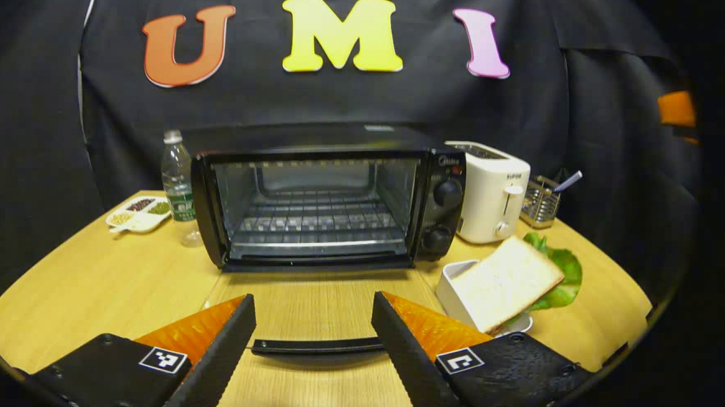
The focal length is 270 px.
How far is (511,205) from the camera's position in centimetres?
37.4

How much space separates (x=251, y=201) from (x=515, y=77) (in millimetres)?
854

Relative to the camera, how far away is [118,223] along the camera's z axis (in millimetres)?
347

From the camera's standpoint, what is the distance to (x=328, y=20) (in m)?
0.551

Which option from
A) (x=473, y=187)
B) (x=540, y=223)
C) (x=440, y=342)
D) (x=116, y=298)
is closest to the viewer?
(x=440, y=342)

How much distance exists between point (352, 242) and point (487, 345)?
0.280 m

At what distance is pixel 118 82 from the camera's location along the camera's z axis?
17.32 inches

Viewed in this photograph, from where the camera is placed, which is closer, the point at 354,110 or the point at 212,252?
the point at 212,252

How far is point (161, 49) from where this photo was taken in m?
0.456

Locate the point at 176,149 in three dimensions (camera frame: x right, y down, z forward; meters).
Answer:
(-0.266, -0.086, 0.303)

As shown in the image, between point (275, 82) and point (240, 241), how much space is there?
499 mm

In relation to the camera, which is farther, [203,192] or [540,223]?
[540,223]

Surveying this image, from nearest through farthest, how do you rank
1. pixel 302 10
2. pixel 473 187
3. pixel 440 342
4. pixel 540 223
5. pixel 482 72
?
pixel 440 342
pixel 473 187
pixel 540 223
pixel 302 10
pixel 482 72

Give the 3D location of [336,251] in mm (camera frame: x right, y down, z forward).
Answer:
(-33, 71, 335)

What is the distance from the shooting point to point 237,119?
601mm

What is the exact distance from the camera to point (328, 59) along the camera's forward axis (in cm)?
59.5

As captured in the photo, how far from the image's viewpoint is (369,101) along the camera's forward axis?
0.647 m

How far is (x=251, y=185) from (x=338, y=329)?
30.2 cm

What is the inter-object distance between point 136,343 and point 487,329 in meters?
0.267

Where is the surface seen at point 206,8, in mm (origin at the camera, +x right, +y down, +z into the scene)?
(-413, -633, 446)

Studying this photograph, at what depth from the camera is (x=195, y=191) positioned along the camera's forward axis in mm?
250

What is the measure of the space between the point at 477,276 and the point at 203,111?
0.727 meters

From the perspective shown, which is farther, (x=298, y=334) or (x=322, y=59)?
(x=322, y=59)
